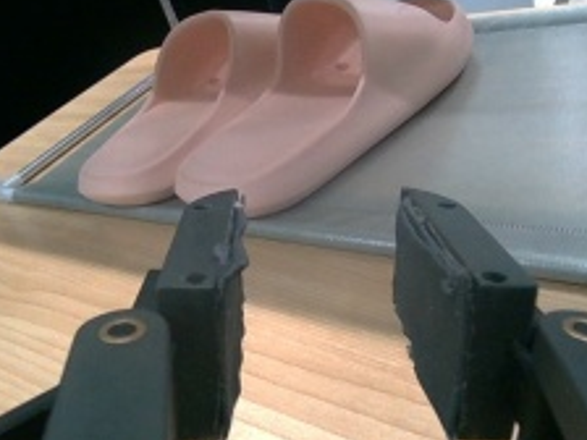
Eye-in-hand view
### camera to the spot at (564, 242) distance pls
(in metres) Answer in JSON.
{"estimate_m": 0.244}

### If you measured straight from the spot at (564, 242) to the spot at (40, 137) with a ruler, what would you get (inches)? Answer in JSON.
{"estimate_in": 19.4}

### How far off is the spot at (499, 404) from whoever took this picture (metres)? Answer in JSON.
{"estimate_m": 0.080}

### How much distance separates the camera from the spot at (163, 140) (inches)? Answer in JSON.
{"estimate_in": 14.9}

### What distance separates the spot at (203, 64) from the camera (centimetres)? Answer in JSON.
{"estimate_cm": 44.7}

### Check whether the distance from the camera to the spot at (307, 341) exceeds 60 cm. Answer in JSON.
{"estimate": false}

